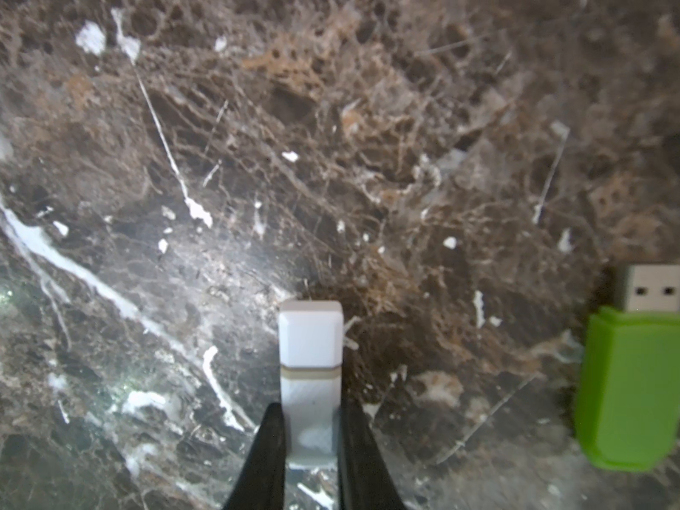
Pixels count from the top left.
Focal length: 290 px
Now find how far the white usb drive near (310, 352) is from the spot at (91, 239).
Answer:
About 8.3cm.
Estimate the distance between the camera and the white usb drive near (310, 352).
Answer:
About 8.2cm.
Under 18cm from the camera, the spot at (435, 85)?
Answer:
Yep.
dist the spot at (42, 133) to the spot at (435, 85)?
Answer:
About 12.2cm.
